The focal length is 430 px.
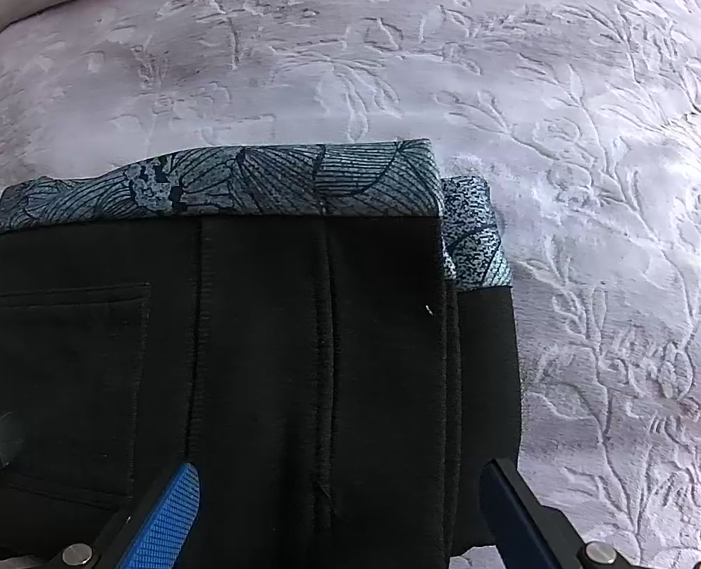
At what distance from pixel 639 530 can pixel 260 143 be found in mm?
303

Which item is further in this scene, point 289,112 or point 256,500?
point 289,112

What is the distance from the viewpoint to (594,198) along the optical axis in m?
0.216

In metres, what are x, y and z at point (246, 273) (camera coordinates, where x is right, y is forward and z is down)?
(-0.040, 0.165, -0.005)

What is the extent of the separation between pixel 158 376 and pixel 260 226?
0.070 metres

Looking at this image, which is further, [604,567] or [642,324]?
[642,324]

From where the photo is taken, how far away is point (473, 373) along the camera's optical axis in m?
0.164

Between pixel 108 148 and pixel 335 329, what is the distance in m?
0.221

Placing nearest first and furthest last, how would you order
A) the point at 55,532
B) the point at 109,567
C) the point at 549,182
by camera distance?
the point at 109,567 → the point at 55,532 → the point at 549,182

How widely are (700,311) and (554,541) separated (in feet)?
0.657

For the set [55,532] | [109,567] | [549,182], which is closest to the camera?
[109,567]

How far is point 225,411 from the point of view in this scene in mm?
143

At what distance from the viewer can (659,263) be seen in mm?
197

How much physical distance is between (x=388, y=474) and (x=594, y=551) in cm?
8.6

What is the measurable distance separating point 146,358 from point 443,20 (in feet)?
0.910

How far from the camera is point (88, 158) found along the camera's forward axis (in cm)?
25.7

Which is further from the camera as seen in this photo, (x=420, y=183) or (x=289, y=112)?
(x=289, y=112)

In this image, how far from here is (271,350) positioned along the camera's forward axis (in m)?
0.153

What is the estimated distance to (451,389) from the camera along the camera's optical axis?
0.155 m

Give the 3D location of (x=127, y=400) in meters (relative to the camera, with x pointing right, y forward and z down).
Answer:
(-0.083, 0.142, 0.041)

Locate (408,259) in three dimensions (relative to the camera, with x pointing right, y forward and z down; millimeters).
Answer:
(22, 160, -9)

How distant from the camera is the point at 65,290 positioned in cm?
16.3

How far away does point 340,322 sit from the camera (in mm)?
158
